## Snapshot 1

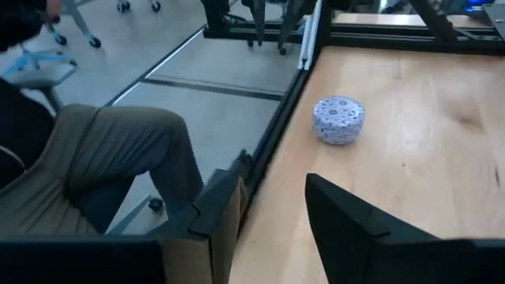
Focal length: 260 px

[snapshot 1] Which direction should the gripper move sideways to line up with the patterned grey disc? right
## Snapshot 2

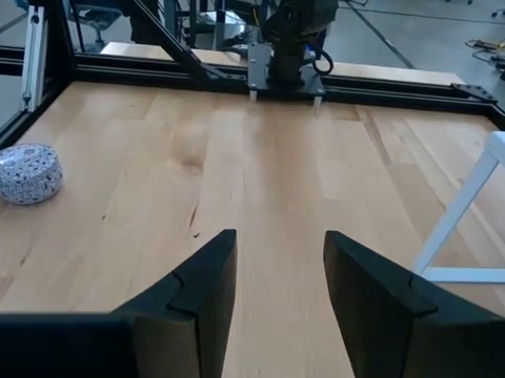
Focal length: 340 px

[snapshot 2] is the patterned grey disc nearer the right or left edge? left
